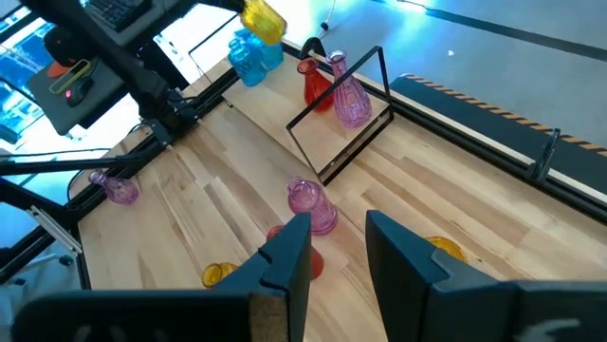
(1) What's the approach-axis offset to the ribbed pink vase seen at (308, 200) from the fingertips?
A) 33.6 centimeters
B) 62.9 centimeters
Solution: A) 33.6 centimeters
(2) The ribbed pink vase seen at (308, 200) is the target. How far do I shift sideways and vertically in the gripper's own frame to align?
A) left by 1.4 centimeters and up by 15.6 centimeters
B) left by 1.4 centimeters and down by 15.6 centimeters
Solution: B) left by 1.4 centimeters and down by 15.6 centimeters
